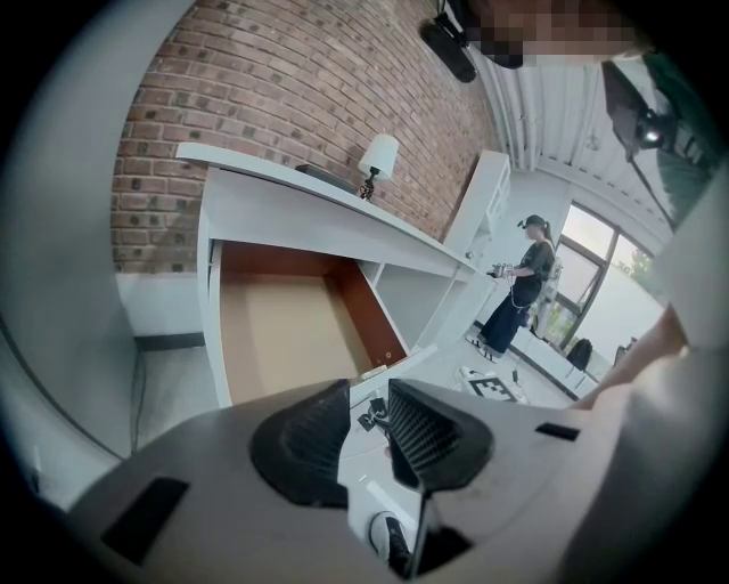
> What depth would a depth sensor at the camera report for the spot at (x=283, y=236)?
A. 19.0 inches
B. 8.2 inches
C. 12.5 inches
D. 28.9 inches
B
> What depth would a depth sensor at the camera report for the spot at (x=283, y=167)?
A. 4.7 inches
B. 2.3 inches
A
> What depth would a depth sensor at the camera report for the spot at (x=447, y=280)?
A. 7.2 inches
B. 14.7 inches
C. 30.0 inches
C
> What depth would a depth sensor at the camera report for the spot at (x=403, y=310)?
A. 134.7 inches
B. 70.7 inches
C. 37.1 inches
C
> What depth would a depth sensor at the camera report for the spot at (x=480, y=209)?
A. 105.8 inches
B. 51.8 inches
B
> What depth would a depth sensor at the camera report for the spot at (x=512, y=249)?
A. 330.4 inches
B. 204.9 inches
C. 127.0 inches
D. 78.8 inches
D
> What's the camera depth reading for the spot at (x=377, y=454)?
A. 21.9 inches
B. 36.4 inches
A
